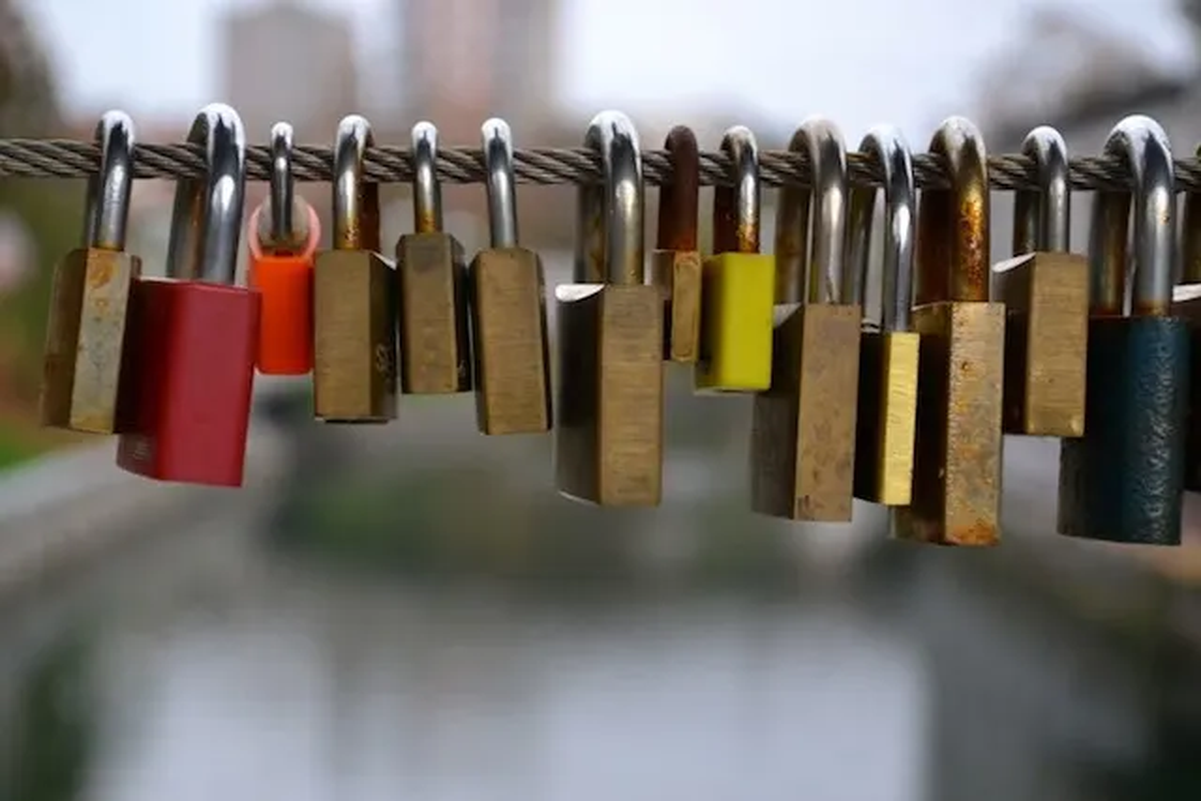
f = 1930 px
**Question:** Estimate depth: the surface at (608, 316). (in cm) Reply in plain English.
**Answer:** The depth of the surface at (608, 316) is 31.4 centimetres.

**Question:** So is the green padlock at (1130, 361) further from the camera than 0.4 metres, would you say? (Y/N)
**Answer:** N

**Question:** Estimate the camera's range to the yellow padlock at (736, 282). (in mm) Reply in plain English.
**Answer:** In camera coordinates, the yellow padlock at (736, 282) has a depth of 319 millimetres.

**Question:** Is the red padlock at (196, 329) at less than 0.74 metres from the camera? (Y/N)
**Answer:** Y

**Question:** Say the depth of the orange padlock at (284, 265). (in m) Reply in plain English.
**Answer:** The orange padlock at (284, 265) lies at roughly 0.328 metres from the camera.

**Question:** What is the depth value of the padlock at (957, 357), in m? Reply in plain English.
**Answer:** The padlock at (957, 357) sits 0.321 metres from the camera.

